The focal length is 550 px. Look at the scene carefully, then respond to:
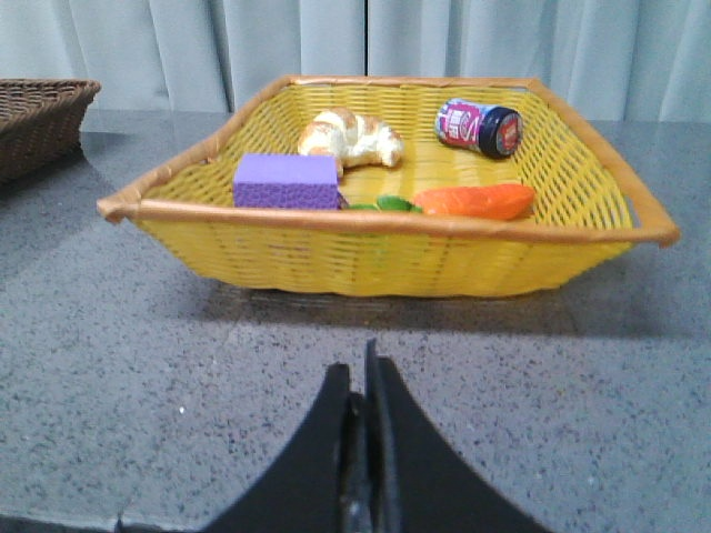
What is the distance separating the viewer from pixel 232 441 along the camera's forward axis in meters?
0.240

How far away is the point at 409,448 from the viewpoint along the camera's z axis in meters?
0.079

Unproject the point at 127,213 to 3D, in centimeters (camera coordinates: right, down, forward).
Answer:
(-11.3, -2.0, 27.7)

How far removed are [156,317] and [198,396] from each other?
0.266 feet

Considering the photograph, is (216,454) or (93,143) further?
(93,143)

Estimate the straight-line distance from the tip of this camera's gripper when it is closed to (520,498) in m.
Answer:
0.131

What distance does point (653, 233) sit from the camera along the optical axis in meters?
0.262

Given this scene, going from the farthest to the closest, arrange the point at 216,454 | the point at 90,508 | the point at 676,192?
the point at 676,192, the point at 216,454, the point at 90,508

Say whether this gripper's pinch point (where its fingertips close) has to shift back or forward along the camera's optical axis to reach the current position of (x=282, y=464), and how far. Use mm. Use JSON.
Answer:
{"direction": "back", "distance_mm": 40}

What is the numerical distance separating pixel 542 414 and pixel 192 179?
26.3 cm

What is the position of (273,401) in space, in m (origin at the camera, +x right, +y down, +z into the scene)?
(-0.037, 0.071, 0.262)

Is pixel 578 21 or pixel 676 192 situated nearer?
pixel 676 192

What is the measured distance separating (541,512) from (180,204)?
0.210 meters

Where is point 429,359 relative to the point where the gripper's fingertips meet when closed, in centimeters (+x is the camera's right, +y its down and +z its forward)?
(3.8, 2.3, 17.0)

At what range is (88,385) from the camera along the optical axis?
274 mm

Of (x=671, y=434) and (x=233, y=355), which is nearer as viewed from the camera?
(x=671, y=434)

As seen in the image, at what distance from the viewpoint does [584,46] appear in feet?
2.225

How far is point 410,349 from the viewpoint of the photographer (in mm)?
295

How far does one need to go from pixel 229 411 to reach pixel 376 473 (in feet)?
0.597

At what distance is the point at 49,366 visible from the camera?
0.288 m

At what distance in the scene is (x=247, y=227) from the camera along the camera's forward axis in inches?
10.81

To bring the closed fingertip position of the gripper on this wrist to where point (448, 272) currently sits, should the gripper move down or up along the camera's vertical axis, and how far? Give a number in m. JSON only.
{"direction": "up", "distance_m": 0.022}

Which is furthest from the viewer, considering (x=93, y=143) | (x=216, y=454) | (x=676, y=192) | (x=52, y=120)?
(x=93, y=143)

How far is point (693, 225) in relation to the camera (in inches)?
16.80

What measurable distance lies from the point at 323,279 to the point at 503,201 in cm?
16.0

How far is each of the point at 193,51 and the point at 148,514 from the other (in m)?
0.666

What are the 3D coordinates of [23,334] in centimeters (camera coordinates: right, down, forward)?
(-18.6, 4.6, 31.3)
